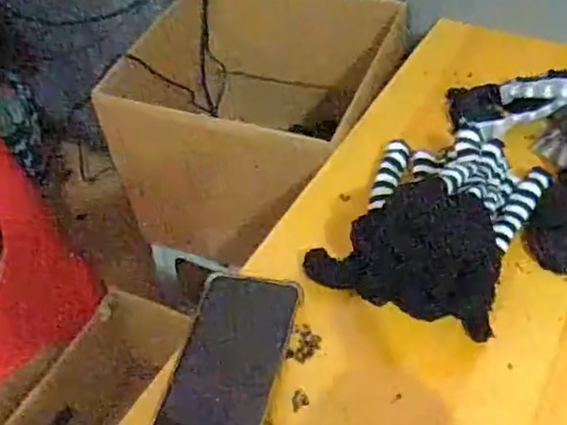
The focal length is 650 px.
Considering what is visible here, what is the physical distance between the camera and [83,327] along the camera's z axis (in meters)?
0.922

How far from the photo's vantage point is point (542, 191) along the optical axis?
0.546m

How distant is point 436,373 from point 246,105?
0.619m

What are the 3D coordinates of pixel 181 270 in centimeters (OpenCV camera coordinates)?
(-15.4, 8.9, 99.9)

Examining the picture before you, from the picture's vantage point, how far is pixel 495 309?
48.6cm

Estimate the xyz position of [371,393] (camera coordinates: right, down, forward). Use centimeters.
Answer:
(6.3, 12.8, 45.9)

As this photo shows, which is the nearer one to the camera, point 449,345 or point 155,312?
point 449,345

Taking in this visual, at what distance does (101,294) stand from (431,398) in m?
0.609

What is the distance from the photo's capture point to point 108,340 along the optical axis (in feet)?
3.092

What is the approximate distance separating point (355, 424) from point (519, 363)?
0.126 metres

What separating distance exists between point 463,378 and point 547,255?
0.462 feet

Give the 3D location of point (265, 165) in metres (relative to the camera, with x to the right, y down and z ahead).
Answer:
(-0.023, -0.061, 0.845)

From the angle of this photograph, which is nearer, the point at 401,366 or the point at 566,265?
the point at 401,366

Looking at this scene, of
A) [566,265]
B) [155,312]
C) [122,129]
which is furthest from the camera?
[155,312]

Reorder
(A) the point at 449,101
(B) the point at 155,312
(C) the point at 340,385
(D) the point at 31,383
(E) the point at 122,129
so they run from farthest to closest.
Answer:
(B) the point at 155,312
(D) the point at 31,383
(E) the point at 122,129
(A) the point at 449,101
(C) the point at 340,385

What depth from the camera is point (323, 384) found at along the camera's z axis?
1.532ft

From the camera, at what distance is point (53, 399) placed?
2.920ft

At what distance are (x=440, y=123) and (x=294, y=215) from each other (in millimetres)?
183

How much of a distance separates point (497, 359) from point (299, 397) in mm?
145

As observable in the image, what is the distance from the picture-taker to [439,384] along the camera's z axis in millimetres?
455

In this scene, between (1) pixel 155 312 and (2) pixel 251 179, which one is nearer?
(2) pixel 251 179

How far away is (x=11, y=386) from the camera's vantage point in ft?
2.816

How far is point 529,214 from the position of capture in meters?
0.538
